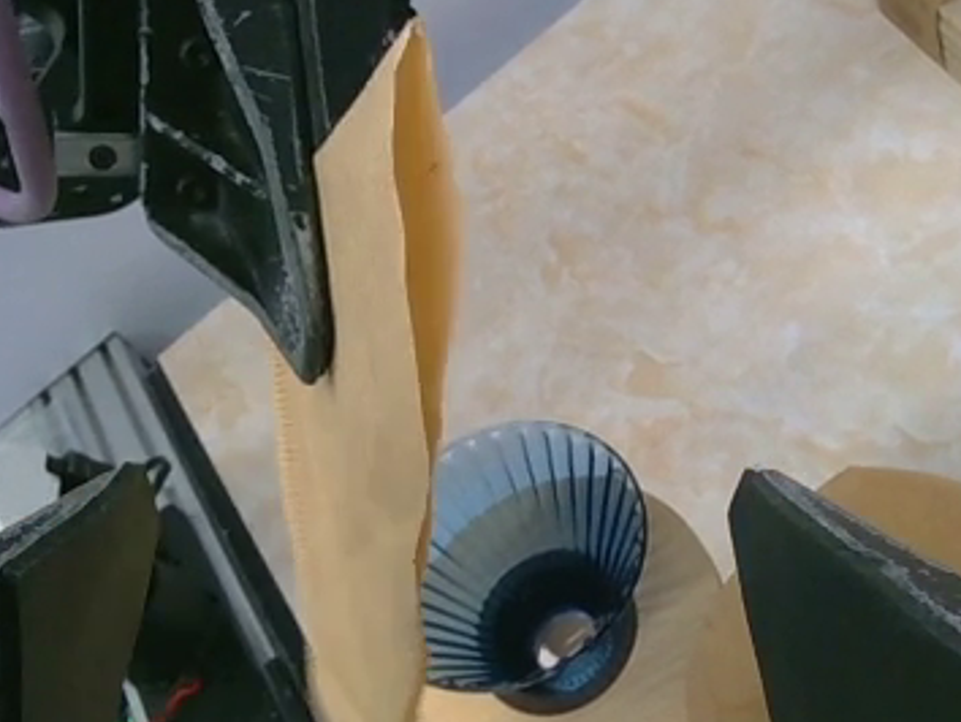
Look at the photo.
Are my finger tips less than 70 mm off from the brown paper coffee filter at (954, 525)?
No.
